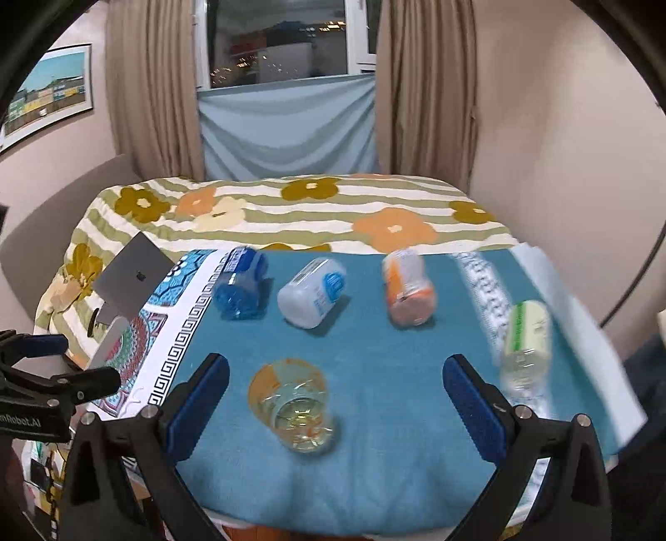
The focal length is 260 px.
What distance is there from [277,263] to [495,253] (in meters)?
0.402

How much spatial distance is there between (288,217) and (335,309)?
26.02 inches

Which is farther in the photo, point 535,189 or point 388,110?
point 388,110

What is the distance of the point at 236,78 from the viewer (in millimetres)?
1074

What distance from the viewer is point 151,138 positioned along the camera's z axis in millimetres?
1044

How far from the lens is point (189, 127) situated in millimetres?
1129

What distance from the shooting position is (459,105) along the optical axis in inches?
40.45

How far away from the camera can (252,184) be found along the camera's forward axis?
1101mm

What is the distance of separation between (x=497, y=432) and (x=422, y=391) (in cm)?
19.5

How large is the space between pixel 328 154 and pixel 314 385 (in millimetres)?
1500

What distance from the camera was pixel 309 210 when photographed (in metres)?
0.938

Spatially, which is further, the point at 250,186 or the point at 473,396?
the point at 250,186

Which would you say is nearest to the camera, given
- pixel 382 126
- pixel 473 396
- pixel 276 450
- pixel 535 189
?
pixel 473 396

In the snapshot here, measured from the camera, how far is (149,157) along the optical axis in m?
1.129

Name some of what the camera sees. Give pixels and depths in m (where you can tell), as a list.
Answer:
- clear orange-printed plastic cup (291, 404)
- striped flowered bedding (333, 212): 0.915 m
- grey laptop (132, 279): 0.558 m

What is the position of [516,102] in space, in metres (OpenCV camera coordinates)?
(0.795, -0.784, 0.677)

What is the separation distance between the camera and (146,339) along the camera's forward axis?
0.957 ft

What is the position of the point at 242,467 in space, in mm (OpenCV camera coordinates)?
(-84, 170, 180)
